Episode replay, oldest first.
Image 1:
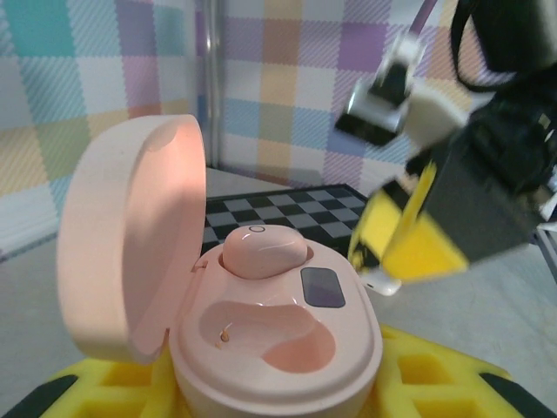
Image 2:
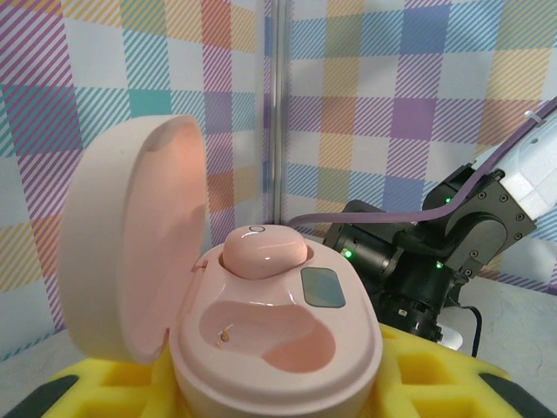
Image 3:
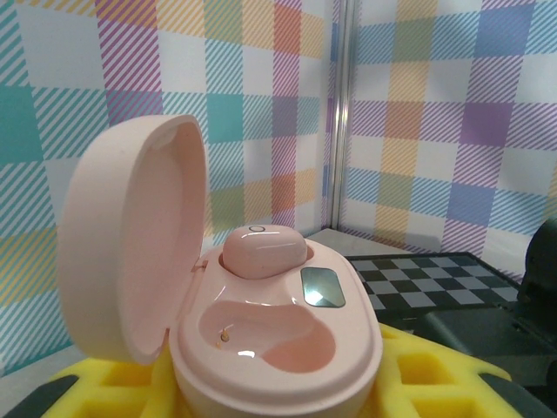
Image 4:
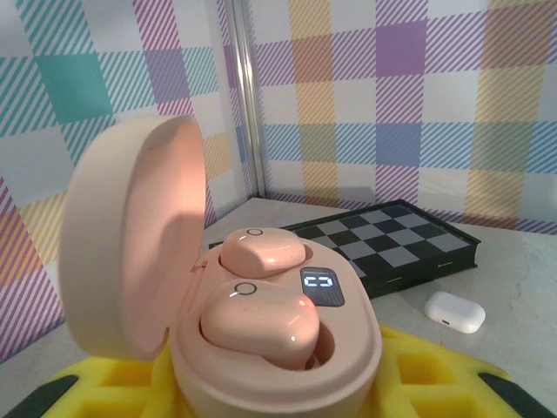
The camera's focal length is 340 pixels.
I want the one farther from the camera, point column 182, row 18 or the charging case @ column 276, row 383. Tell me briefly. Looks like point column 182, row 18.
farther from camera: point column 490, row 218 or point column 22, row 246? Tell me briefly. That's point column 490, row 218.
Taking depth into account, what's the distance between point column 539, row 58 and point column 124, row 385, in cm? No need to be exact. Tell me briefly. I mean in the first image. Somewhere around 26 centimetres.
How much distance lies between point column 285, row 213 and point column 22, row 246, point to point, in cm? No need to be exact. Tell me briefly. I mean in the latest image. roughly 46 centimetres
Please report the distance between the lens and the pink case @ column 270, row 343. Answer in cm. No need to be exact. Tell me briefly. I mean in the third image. Approximately 6 centimetres.
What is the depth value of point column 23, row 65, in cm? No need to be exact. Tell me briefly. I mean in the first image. 46 centimetres, roughly.
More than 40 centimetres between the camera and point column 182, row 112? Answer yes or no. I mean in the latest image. Yes
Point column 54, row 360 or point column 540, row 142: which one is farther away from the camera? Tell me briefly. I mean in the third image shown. It's point column 540, row 142.
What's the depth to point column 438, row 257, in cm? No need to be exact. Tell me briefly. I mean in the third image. Point column 438, row 257 sits about 67 centimetres away.
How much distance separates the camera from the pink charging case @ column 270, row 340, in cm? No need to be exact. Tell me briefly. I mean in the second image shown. 6 centimetres.
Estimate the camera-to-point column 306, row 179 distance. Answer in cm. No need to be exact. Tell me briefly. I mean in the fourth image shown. Around 83 centimetres.
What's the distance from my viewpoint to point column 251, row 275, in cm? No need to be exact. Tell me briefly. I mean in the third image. I'd say 8 centimetres.
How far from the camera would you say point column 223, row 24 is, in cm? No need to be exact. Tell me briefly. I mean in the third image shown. That's 59 centimetres.
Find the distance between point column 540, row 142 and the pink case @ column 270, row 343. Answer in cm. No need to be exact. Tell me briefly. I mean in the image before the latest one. They're about 81 centimetres apart.
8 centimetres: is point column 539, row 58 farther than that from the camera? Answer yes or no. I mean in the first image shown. Yes
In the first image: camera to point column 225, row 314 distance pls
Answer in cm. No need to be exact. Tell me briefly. Looks like 7 centimetres.
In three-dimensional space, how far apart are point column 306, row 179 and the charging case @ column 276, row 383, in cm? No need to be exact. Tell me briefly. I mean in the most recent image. Estimated: 79 centimetres.
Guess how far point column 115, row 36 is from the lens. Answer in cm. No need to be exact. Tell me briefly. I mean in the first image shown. Its depth is about 57 centimetres.
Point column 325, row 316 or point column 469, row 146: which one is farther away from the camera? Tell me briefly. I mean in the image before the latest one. point column 469, row 146
